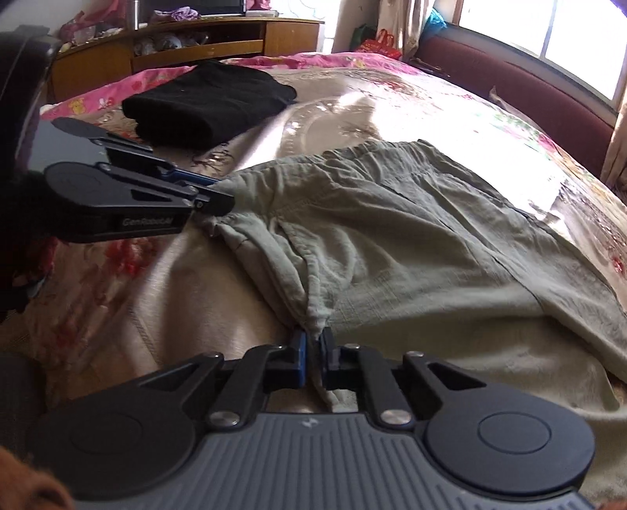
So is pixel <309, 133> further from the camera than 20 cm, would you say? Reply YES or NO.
YES.
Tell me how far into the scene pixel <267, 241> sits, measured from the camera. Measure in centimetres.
18.7 cm.
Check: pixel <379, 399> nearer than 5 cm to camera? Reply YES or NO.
NO.
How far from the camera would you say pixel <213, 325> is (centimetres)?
16.0 cm.
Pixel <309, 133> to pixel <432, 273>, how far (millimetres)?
256 mm.
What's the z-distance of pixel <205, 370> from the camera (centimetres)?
7.7 cm.
